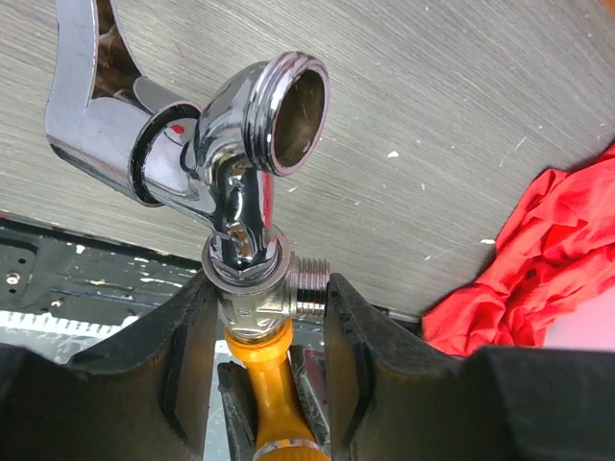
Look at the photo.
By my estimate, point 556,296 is 64.2 cm from the camera.
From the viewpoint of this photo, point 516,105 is 43.1 cm away.
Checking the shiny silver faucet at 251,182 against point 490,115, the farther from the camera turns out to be point 490,115.
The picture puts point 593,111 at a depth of 47.2 cm.
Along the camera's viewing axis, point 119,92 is 11.9 cm out.
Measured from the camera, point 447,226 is 52.1 cm away.
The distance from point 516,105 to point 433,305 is 31.3 cm.
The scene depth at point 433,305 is 63.3 cm.
